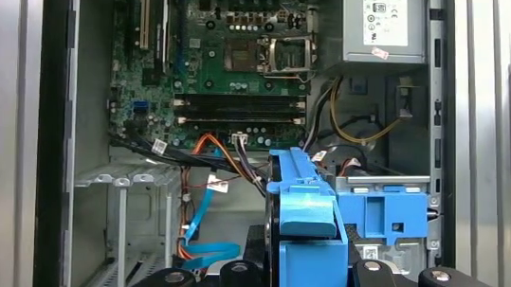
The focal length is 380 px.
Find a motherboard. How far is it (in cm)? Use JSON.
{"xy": [214, 44], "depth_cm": 47.5}
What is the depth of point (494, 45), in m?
0.53
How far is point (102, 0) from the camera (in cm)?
43.2
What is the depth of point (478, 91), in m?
0.53
